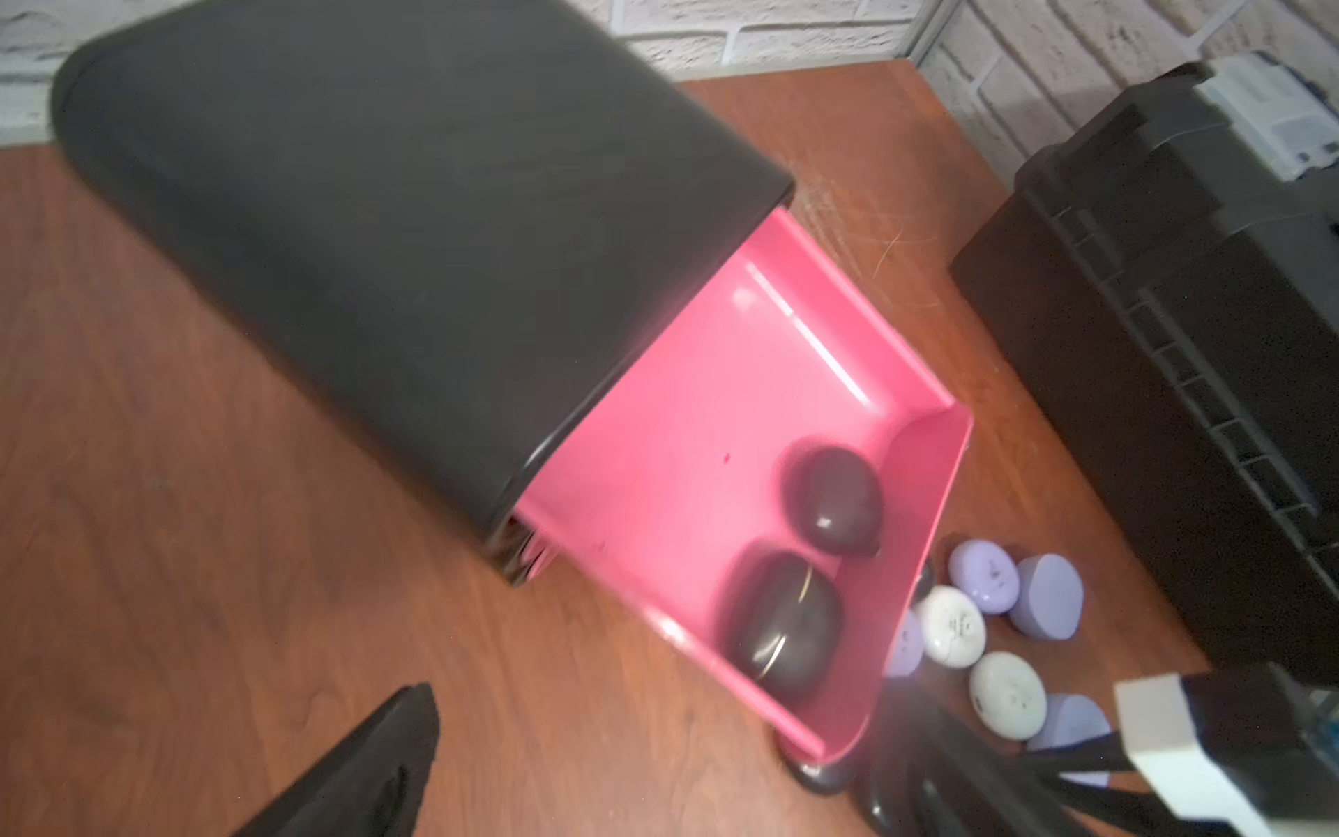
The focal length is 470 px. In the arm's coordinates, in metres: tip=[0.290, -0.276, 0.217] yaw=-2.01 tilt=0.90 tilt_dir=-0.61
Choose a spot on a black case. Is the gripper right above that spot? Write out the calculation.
Black case: pixel (443, 193)
Where the gripper would land: (589, 664)
Offset right in the picture ~ -0.068 m
Offset up in the picture ~ 0.138 m
Picture right, in the arm's axes = (cos(yaw), sin(yaw)) = (cos(-2.01), sin(-2.01)) = (-0.425, -0.905)
Picture up, in the arm's axes = (-sin(yaw), cos(yaw)) = (0.905, -0.425)
Move = offset right * picture right + offset up * picture up = -0.068 * (-0.425, -0.905) + 0.138 * (0.905, -0.425) = (0.154, 0.003) m
New position = tip + move = (0.290, -0.276) + (0.154, 0.003) = (0.444, -0.273) m
Distance to move = sqrt(0.154**2 + 0.003**2) = 0.154 m
Lined up (within 0.02 m)? 0.154 >= 0.02, so no
